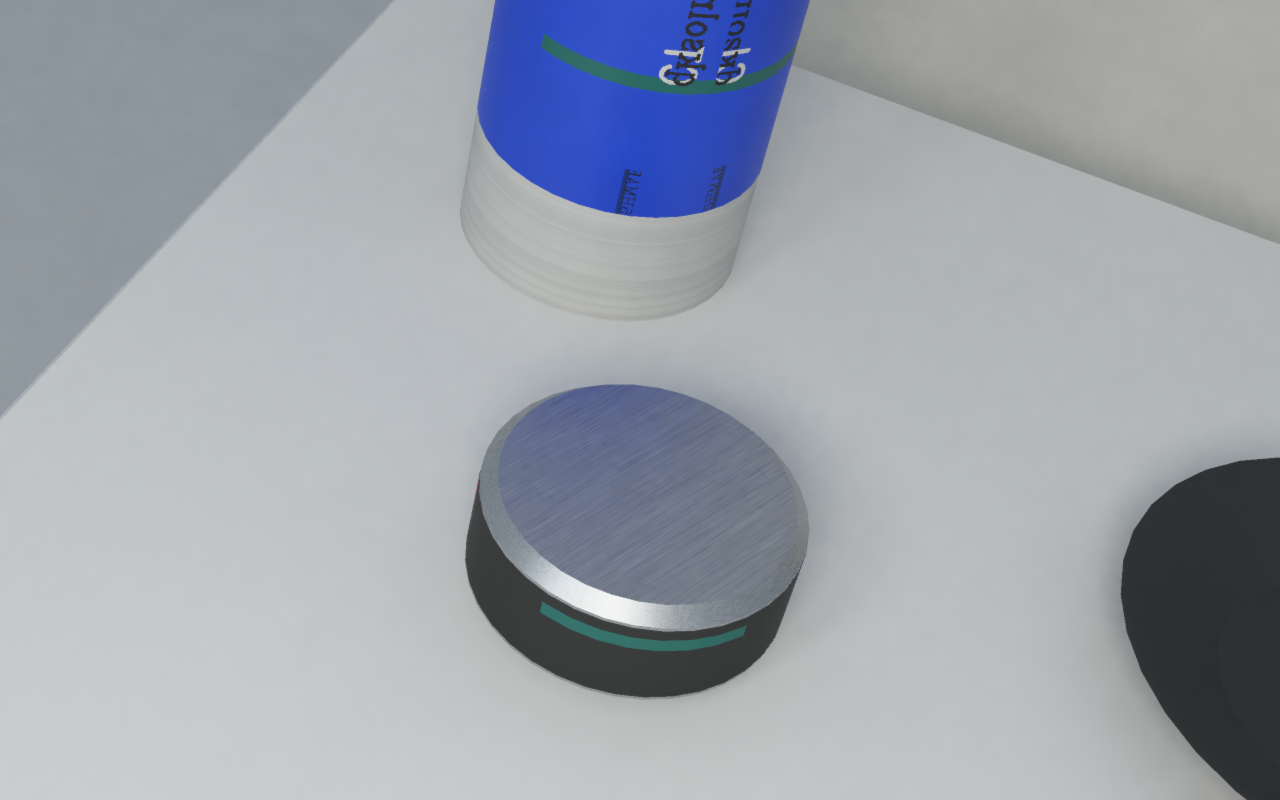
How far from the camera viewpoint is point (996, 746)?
533 millimetres

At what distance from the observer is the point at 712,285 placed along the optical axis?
638 millimetres

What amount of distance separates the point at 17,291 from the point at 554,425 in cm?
122.4

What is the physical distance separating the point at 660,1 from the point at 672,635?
0.169m

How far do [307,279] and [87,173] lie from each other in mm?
1240

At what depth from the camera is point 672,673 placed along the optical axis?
0.511 m

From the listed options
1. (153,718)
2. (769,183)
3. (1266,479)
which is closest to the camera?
(153,718)

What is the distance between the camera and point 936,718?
53.6cm

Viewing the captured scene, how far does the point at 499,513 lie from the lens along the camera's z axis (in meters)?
0.512

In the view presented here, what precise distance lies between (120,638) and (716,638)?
0.144 metres

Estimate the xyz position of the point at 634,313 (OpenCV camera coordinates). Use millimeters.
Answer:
(-2, -26, 626)

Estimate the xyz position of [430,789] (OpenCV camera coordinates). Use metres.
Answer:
(-0.049, 0.091, 0.490)

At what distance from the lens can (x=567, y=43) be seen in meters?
0.568

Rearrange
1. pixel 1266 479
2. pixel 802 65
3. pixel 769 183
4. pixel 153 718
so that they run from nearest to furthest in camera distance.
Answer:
pixel 153 718, pixel 1266 479, pixel 769 183, pixel 802 65

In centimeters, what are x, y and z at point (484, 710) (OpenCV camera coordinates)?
(-3.8, 7.6, 51.0)

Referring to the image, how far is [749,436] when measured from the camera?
1.798 ft

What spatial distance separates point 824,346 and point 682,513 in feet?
0.429

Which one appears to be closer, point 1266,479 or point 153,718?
point 153,718

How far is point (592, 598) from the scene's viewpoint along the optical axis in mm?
498

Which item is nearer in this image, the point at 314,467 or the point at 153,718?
the point at 153,718

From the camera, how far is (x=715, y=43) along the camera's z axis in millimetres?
562

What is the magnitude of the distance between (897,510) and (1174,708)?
0.100 meters
